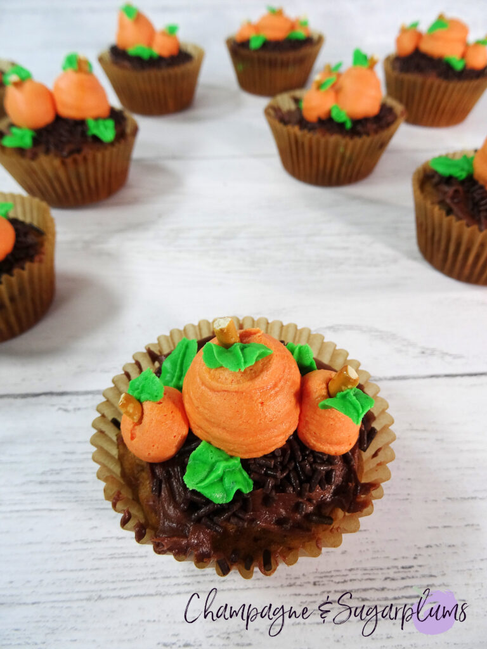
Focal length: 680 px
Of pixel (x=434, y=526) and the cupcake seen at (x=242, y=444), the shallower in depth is the cupcake seen at (x=242, y=444).
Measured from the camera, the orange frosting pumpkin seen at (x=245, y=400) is 15.3 cm away.
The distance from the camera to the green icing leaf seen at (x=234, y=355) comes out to 14.9 cm.
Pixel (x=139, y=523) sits 16.7 cm from the camera.
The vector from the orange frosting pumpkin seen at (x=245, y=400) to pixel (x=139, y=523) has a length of 4.4 cm.
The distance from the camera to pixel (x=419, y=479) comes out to 20.3 cm.
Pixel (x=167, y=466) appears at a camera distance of 16.6 cm.
